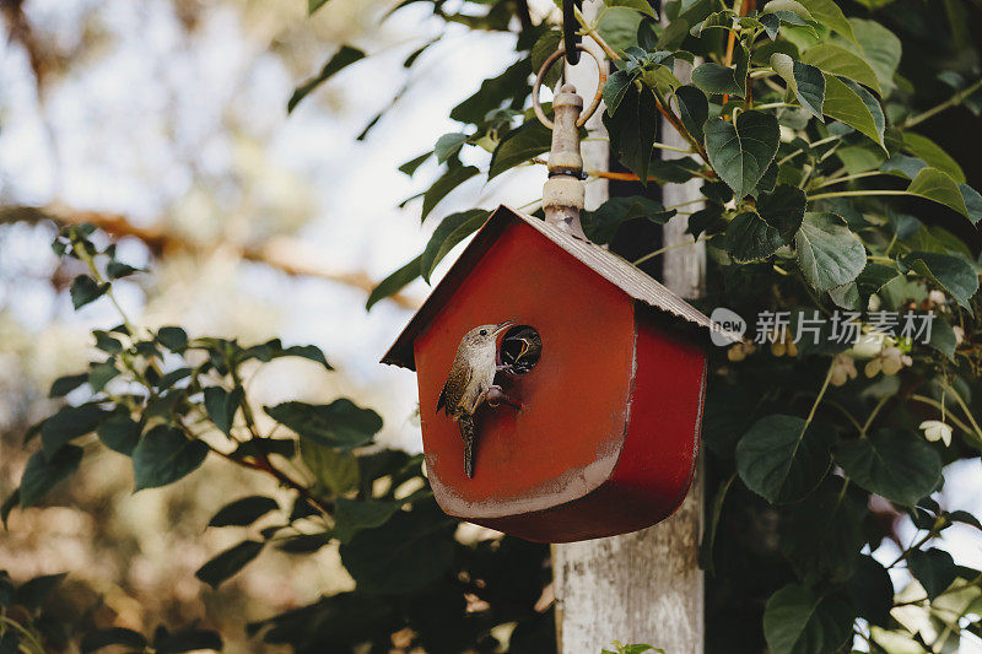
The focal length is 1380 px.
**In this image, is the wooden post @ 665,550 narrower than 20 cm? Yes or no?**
yes

